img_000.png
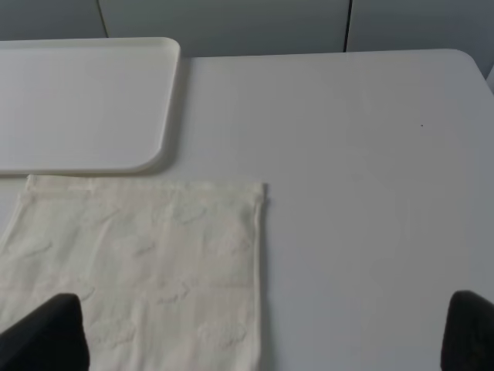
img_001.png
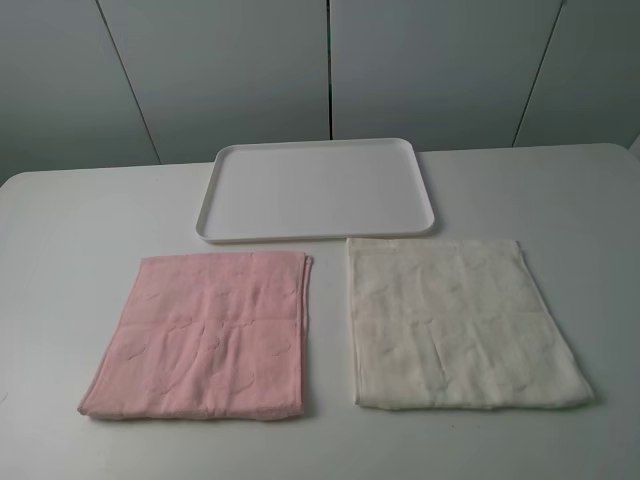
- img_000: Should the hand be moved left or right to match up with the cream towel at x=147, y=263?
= left
